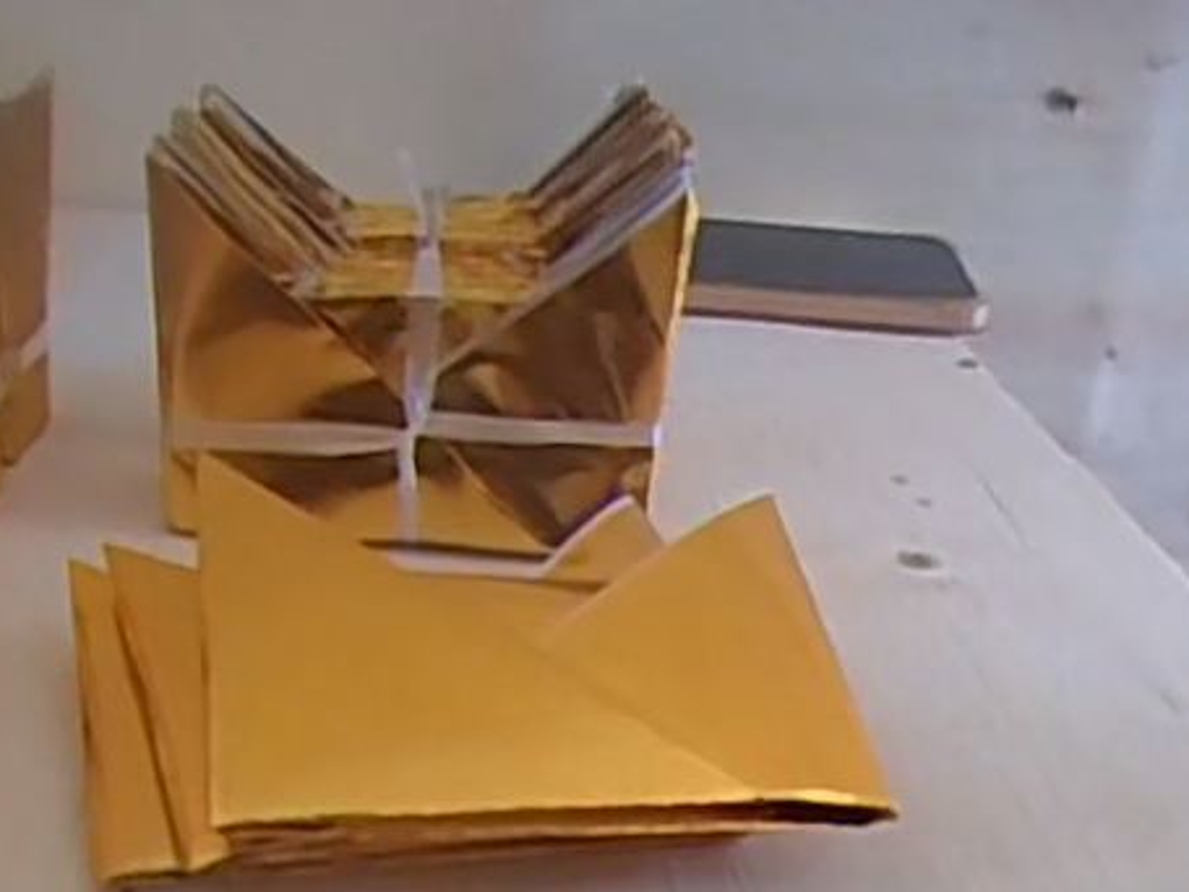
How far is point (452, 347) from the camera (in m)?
0.308
